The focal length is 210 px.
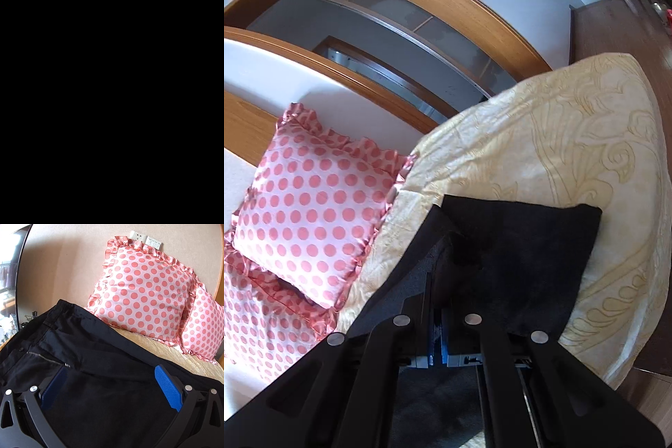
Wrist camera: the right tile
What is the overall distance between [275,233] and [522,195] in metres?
0.49

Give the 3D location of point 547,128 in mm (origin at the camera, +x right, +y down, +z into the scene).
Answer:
(85, -80, 152)

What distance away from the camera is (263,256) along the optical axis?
0.37 metres

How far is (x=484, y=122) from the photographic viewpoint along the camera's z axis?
0.826ft

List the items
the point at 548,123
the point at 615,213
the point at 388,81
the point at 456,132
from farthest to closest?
the point at 388,81 → the point at 456,132 → the point at 548,123 → the point at 615,213

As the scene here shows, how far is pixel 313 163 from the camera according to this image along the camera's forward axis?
38.3 cm

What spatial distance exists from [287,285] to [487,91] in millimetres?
1409

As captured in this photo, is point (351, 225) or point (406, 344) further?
point (351, 225)

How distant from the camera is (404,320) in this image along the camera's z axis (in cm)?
6.9

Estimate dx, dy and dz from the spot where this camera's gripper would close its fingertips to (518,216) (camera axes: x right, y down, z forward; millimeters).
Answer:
(53, -42, 10)

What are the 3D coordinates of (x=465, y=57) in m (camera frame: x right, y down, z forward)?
(0.127, -1.039, 1.029)

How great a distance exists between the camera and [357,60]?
5.359ft

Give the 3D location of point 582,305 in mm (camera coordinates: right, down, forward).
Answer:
(64, 38, 81)

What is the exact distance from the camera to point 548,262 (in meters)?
0.10

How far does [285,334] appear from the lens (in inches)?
15.46

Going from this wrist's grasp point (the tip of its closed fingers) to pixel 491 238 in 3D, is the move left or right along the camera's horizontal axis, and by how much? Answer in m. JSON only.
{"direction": "right", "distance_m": 0.037}

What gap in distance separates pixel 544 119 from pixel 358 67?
8.642 ft

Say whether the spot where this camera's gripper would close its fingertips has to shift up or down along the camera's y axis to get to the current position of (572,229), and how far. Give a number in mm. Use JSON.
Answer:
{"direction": "up", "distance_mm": 33}

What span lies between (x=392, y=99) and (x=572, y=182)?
658 mm

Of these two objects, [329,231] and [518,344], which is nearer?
[518,344]

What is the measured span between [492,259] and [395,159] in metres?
0.43

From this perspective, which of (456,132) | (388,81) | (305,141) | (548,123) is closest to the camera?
(548,123)

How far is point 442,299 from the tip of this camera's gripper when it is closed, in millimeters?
41

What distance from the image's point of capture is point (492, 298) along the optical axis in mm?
122

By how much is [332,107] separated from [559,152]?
2.131 ft

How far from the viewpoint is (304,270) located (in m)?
0.39

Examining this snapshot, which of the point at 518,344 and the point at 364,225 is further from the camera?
the point at 364,225
